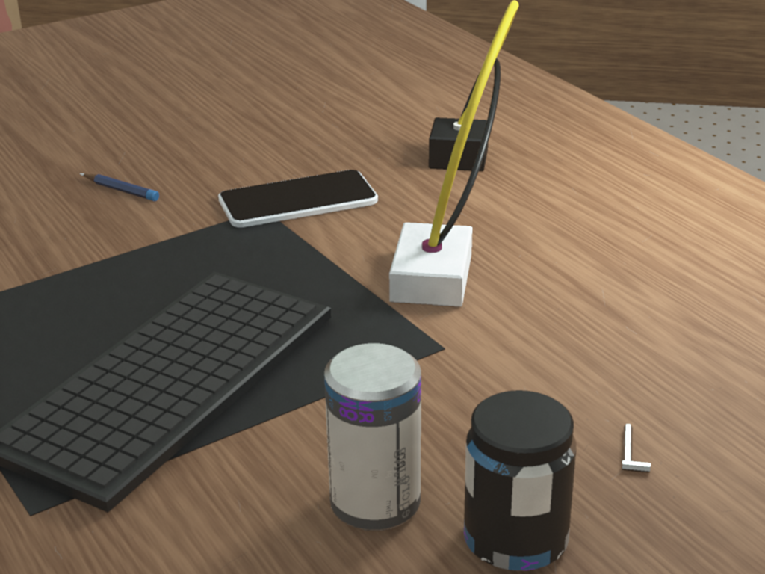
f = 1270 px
How far is the hex key at (628, 453) to the can at (373, 436)?
Answer: 224 mm.
Does the can at (373, 436) fall at a range of less than 450 mm from the camera?
Answer: No.
what's the real distance the pencil at (123, 186) to pixel (229, 362)
Answer: 378 mm.
